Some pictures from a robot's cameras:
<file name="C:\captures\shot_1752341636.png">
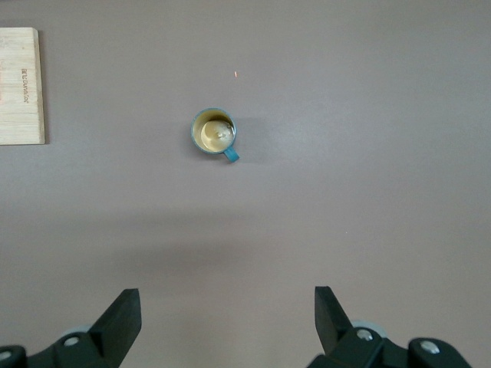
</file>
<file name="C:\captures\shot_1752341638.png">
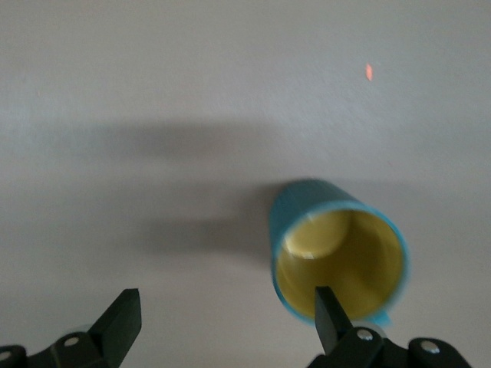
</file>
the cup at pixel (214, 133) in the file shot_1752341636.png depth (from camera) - 62.7 cm.
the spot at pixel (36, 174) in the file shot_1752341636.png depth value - 63.9 cm.
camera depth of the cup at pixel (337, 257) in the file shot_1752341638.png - 25.9 cm.
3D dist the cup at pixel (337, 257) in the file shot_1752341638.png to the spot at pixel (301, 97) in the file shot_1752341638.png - 14.0 cm.
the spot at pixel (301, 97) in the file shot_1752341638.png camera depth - 24.5 cm.
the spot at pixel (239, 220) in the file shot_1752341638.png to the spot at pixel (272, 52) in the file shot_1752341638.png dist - 14.4 cm.
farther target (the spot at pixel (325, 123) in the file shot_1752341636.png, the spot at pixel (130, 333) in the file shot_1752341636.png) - The spot at pixel (325, 123) in the file shot_1752341636.png.
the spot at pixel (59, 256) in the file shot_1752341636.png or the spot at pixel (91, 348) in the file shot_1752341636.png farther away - The spot at pixel (59, 256) in the file shot_1752341636.png.
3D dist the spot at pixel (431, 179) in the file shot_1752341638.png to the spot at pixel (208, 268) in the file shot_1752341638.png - 21.3 cm.
